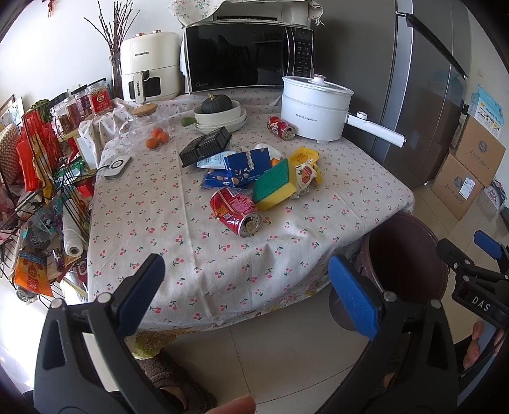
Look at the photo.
So how long's the crushed red can @ (234, 209)?
[1] 3.7 inches
[2] 2.1 inches
[3] 1.1 inches

1

Compare the crushed red can @ (234, 209) with the white electric pot @ (315, 105): which one is closer to the camera?
[1] the white electric pot
[2] the crushed red can

2

how far away is the squash @ (216, 104) from the camera in this shot
[1] 29.8 inches
[2] 21.2 inches

2

